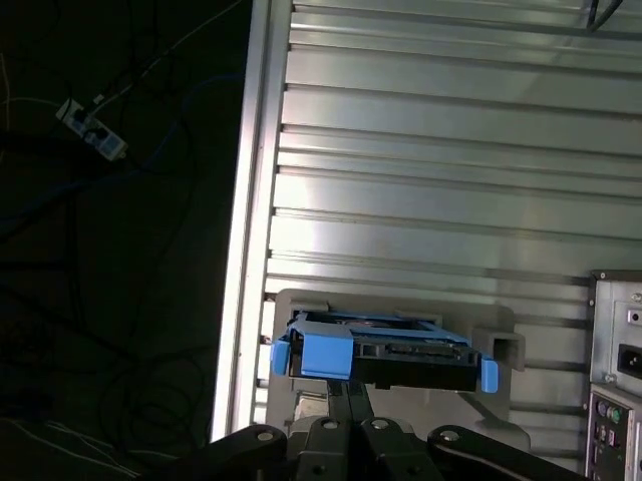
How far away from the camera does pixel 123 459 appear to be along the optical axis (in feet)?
3.854

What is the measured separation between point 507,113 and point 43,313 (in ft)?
3.607

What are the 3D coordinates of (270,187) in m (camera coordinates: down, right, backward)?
(-0.054, -0.047, -0.369)

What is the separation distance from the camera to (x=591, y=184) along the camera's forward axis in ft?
1.211

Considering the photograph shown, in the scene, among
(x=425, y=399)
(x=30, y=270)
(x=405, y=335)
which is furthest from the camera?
(x=30, y=270)

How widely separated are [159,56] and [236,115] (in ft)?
0.993

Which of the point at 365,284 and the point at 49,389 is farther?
the point at 49,389

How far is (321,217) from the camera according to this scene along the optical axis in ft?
1.210

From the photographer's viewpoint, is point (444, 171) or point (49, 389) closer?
point (444, 171)

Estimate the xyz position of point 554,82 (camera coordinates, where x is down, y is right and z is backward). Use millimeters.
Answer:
(-156, 222, -374)

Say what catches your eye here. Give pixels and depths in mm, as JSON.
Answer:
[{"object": "computer case", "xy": [617, 351], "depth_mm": 340}, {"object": "table", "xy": [451, 180], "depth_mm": 370}, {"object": "light grey holder", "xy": [401, 304], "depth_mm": 362}, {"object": "disk", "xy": [401, 362], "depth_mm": 210}]

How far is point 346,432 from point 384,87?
33.8cm

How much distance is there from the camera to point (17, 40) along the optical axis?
120.2 centimetres

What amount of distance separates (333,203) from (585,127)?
25.0 centimetres

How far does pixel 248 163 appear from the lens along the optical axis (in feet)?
1.212

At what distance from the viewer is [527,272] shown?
36.6cm

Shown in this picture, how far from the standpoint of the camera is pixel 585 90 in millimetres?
373

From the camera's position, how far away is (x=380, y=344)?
21.4 cm
